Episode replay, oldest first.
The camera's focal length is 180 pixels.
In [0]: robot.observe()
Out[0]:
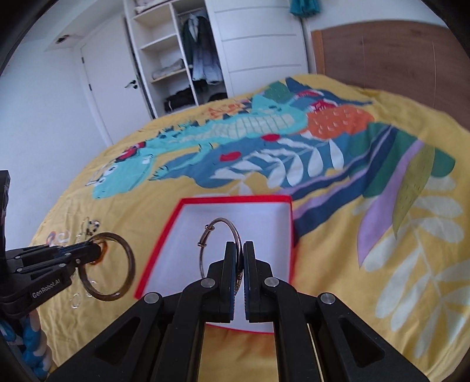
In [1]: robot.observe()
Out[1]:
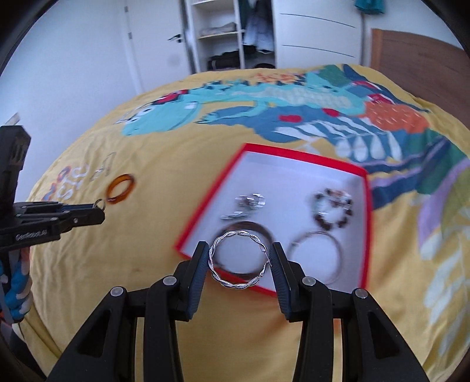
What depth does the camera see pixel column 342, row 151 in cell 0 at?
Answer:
Approx. 369 mm.
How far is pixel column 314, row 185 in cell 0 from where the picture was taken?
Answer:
Approx. 325 mm.
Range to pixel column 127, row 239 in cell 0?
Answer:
Approx. 337 mm.
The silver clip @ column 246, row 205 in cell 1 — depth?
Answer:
Approx. 254 mm.
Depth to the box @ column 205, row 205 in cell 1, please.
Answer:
Approx. 225 mm.
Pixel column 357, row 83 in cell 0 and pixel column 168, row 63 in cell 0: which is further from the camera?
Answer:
Pixel column 168, row 63 in cell 0.
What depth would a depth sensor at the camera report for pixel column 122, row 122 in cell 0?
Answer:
Approx. 1792 mm.
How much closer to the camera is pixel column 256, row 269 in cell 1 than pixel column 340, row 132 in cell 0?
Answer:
205 mm.
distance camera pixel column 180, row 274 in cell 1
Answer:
Approx. 85 mm.
